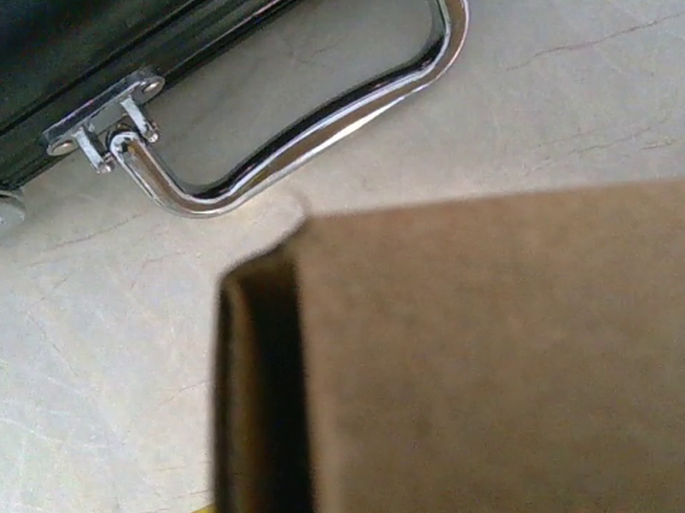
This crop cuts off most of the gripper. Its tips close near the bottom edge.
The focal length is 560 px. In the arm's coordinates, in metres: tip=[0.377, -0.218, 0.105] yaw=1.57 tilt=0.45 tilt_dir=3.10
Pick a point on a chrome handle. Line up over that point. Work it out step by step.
Chrome handle: at (317, 141)
Where the gripper would land: (334, 394)
Gap right in the picture ≈ -0.004 m
Gap up in the picture ≈ 0.077 m
Picture right, in the arm's axes = (cos(yaw), sin(yaw)) = (cos(1.57), sin(1.57)) = (0.001, 1.000)
Picture up, in the arm's axes = (-sin(yaw), cos(yaw)) = (-1.000, 0.001)
Move = gap right × picture right + gap up × picture up = -0.004 × (0.001, 1.000) + 0.077 × (-1.000, 0.001) = (-0.077, -0.004) m
Goal = tip + move = (0.377, -0.218) + (-0.077, -0.004) = (0.300, -0.222) m
Distance to move = √((-0.077)² + (-0.004)²) = 0.077 m
Lined up to begin with (within 0.02 m)? 0.077 ≥ 0.02, so no
